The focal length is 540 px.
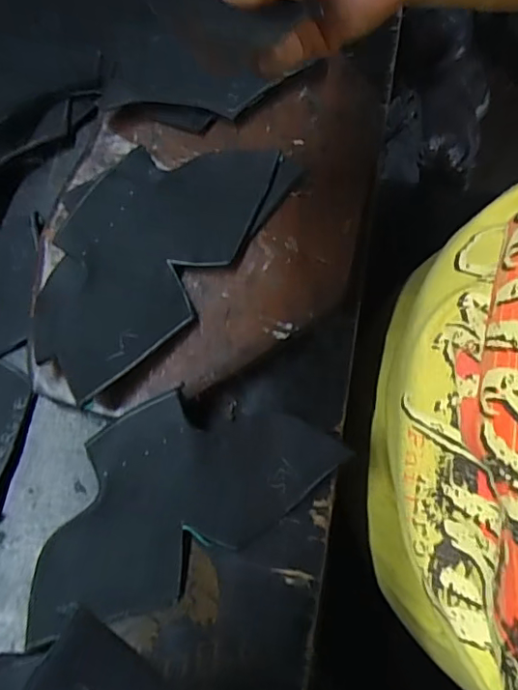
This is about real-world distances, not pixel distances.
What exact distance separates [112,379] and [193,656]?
0.459 feet

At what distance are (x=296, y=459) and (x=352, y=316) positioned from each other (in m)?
0.091

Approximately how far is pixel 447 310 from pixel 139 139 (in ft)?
0.701

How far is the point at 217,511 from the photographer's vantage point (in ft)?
0.901

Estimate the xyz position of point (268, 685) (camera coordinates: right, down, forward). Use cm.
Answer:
(0.4, 16.0, 25.4)

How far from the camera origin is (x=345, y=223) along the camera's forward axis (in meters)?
0.312

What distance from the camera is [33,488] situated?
289 millimetres

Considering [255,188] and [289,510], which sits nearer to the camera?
[289,510]

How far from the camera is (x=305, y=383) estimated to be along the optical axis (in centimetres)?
30.3

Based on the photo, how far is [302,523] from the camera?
0.909 ft

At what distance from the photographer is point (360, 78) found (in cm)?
34.0

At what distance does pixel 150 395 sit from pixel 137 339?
30 mm

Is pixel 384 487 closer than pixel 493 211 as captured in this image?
No

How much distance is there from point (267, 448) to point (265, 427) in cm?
1.1

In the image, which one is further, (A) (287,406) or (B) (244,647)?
(A) (287,406)

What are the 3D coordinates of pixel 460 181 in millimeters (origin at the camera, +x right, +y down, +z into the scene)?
(391, -318, 1049)

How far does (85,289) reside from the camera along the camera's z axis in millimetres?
293

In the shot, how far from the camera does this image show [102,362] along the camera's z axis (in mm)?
276

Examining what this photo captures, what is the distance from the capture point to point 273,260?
30.5 centimetres

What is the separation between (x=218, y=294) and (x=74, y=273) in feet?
0.262

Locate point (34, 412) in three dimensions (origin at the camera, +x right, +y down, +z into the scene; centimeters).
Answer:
(-12.6, 3.8, 30.2)
